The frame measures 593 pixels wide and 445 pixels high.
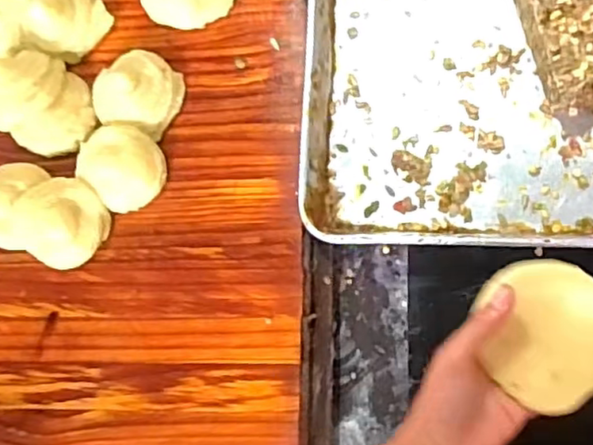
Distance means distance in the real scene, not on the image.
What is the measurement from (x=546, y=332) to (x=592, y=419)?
206 mm

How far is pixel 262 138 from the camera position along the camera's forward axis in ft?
1.993

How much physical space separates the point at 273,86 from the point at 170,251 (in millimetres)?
184

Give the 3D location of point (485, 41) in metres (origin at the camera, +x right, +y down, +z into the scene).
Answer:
(0.184, -0.176, 0.584)

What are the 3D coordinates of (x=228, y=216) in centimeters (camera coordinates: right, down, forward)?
(-5.8, -0.6, 60.3)

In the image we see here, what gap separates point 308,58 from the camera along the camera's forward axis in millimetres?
587

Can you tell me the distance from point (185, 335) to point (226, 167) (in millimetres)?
161

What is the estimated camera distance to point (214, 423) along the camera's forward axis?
0.584 m

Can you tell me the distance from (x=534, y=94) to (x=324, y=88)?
20.1 centimetres

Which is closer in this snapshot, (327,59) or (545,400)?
(545,400)

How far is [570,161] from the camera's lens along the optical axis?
0.547m

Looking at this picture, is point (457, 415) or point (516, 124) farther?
point (516, 124)

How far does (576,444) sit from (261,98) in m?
0.445

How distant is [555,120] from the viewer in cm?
55.7

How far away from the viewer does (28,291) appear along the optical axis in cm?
65.9

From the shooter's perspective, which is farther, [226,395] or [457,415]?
[226,395]

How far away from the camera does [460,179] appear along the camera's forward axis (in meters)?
0.571

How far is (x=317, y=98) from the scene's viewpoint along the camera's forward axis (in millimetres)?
591

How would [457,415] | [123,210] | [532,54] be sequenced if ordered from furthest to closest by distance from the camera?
[123,210] → [532,54] → [457,415]

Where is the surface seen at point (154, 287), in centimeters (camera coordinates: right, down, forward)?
(-12.8, 6.1, 62.4)

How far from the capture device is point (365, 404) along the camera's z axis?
23.57 inches

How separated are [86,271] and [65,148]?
0.120m

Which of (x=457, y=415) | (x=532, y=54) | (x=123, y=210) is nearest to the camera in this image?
(x=457, y=415)
